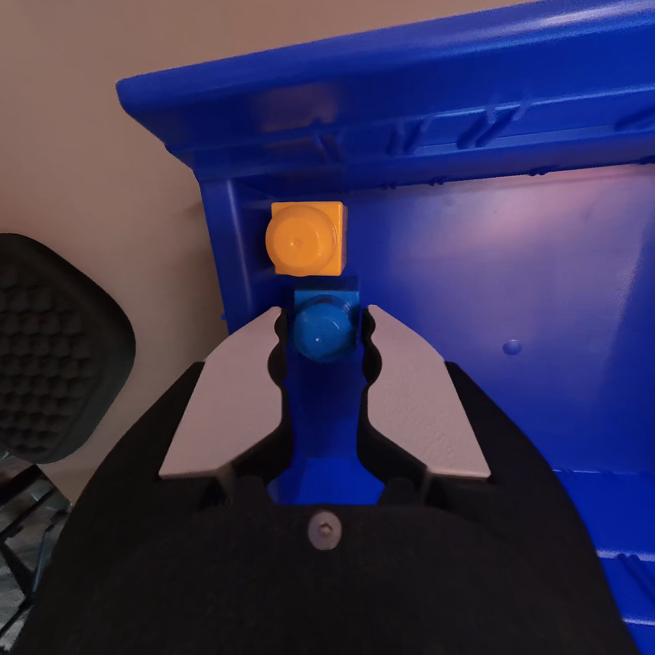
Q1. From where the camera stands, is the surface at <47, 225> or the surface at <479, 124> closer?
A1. The surface at <479, 124>

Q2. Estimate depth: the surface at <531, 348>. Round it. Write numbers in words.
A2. Seventeen centimetres

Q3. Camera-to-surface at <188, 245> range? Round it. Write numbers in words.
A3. Eighteen centimetres

